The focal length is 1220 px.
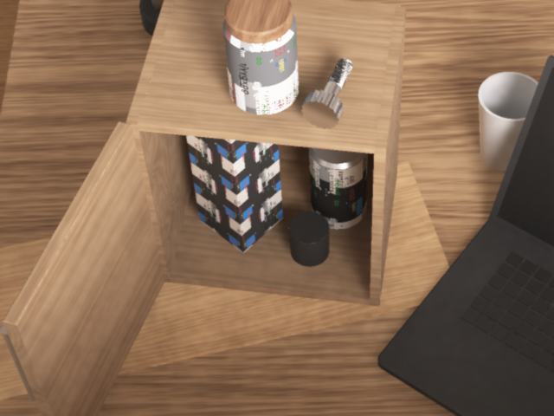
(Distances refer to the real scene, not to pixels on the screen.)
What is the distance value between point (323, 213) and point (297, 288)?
95 mm

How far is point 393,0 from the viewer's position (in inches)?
67.01

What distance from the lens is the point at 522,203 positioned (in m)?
1.420

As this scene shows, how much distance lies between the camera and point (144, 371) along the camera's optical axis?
1365 millimetres

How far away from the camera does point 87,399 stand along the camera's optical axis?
1.287 meters

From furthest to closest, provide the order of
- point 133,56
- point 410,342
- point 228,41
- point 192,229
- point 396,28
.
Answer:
point 133,56 → point 192,229 → point 410,342 → point 396,28 → point 228,41

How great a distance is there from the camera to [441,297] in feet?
4.565

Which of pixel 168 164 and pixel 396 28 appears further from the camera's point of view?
pixel 168 164

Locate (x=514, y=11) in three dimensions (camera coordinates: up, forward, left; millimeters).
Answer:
(269, 1678, -326)

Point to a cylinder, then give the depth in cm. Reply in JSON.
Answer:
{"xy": [309, 238], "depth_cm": 138.9}

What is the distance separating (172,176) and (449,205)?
343 millimetres

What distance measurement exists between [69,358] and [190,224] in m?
0.306

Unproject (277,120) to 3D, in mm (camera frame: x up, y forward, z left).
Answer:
(86, 1200, 0)

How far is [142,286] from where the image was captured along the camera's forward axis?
1.359 m

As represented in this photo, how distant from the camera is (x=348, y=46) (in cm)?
125.6

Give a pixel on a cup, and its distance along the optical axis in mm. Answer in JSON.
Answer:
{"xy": [504, 103], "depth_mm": 1501}

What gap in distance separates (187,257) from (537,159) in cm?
41.9

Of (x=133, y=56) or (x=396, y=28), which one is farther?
(x=133, y=56)

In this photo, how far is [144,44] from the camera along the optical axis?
1672mm
